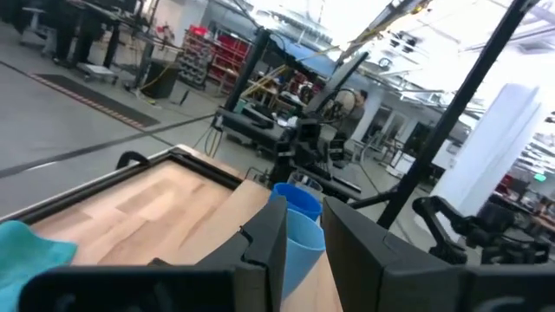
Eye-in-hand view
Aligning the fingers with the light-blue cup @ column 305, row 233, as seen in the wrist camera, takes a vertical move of 161 mm down.
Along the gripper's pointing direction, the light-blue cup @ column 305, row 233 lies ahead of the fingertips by 216 mm.
